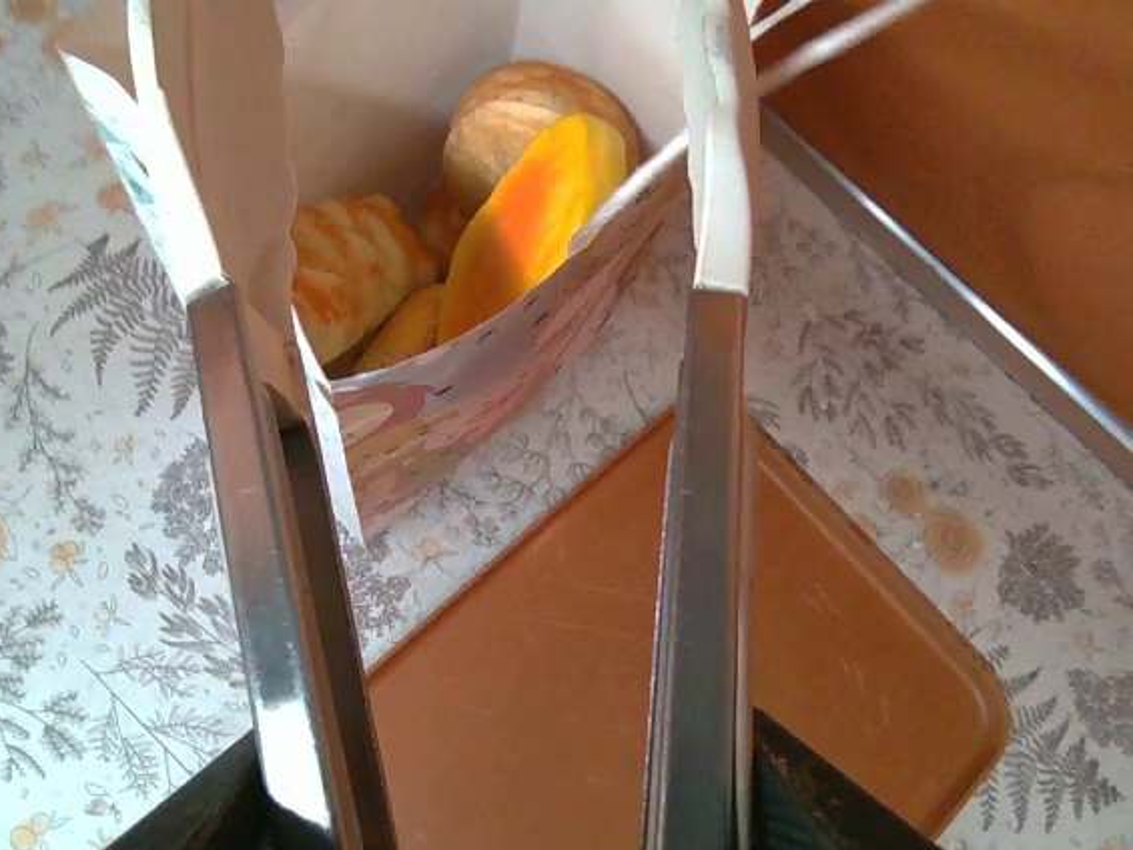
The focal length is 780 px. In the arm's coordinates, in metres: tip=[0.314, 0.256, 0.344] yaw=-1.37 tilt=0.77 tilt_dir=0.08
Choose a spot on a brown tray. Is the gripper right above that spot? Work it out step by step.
Brown tray: pixel (512, 706)
Going straight down, the gripper lands at: (434, 734)
Error right in the picture ~ 0.042 m
Error up in the picture ~ 0.014 m
Picture right, in the arm's axes = (cos(yaw), sin(yaw)) = (cos(-1.37), sin(-1.37)) = (0.199, -0.980)
Picture up, in the arm's axes = (-sin(yaw), cos(yaw)) = (0.980, 0.199)
Move = error right * picture right + error up * picture up = 0.042 * (0.199, -0.980) + 0.014 * (0.980, 0.199) = (0.022, -0.038) m
Target = tip + move = (0.314, 0.256) + (0.022, -0.038) = (0.336, 0.218) m
Length of the move = sqrt(0.022**2 + (-0.038)**2) = 0.044 m
Lined up (within 0.02 m)? 0.044 >= 0.02, so no
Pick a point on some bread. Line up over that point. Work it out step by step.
Bread: pixel (359, 259)
Going straight down, the gripper lands at: (434, 734)
Error right in the picture ~ -0.036 m
Error up in the picture ~ 0.189 m
Picture right, in the arm's axes = (cos(yaw), sin(yaw)) = (cos(-1.37), sin(-1.37)) = (0.199, -0.980)
Picture up, in the arm's axes = (-sin(yaw), cos(yaw)) = (0.980, 0.199)
Move = error right * picture right + error up * picture up = -0.036 * (0.199, -0.980) + 0.189 * (0.980, 0.199) = (0.178, 0.073) m
Target = tip + move = (0.314, 0.256) + (0.178, 0.073) = (0.492, 0.329) m
Length of the move = sqrt(0.178**2 + 0.073**2) = 0.192 m
Lined up to begin with (within 0.02 m)? 0.192 >= 0.02, so no
